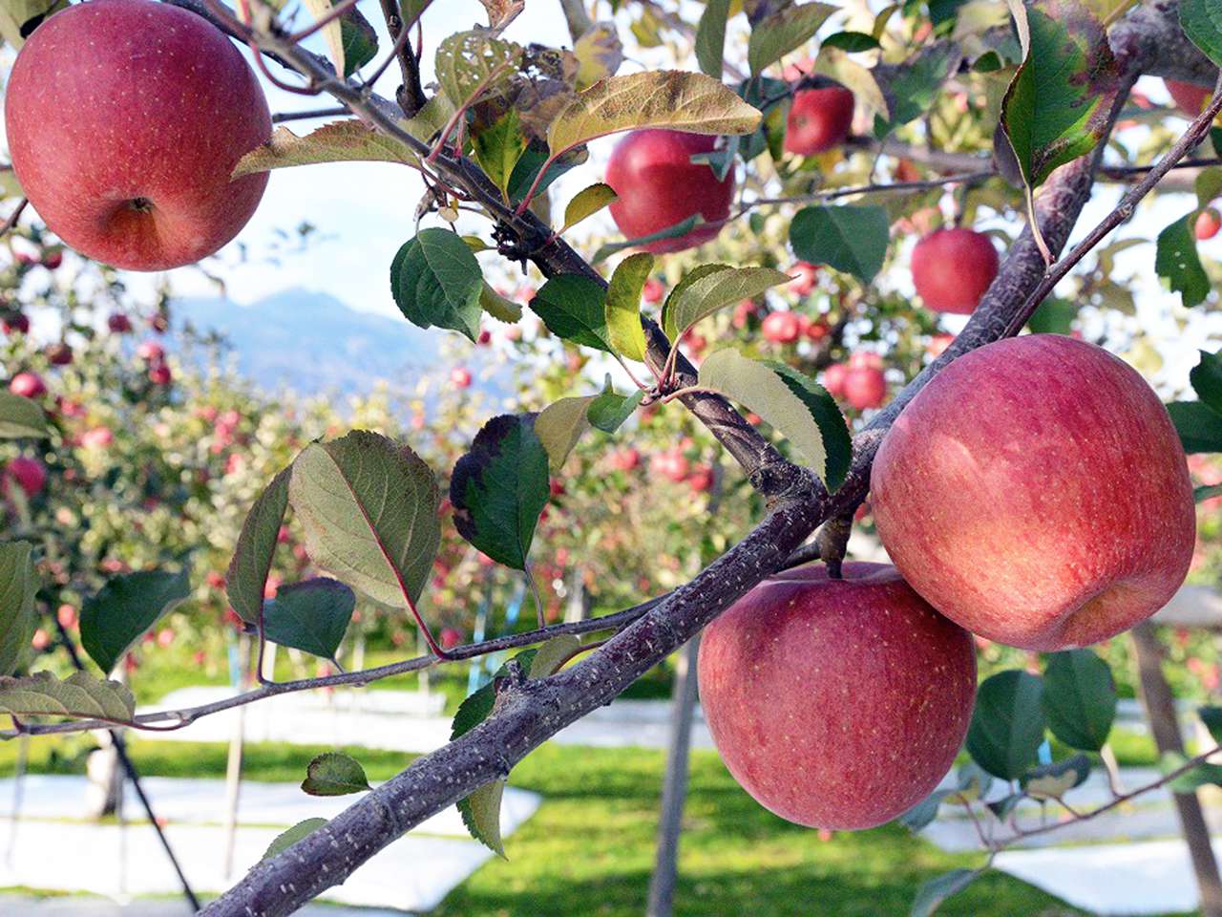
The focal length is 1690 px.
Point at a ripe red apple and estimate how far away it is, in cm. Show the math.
Location: (1037, 496)
Endpoints: (899, 417), (1183, 579)
Apparent size = √((1183 - 899)² + (579 - 417)²) = 327 px
Real size ≈ 9.6 cm
Depth = focal length × real size / apparent size = 1690 × 9.6 / 327 = 49.6 cm
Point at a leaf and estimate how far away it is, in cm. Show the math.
Location: (650, 109)
Endpoints: (553, 121), (758, 112)
Apparent size = √((758 - 553)² + (121 - 112)²) = 205 px
Real size ≈ 5.7 cm
Depth = focal length × real size / apparent size = 1690 × 5.7 / 205 = 47.0 cm
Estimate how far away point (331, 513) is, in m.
0.511
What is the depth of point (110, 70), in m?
0.531
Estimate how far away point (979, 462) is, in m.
0.493
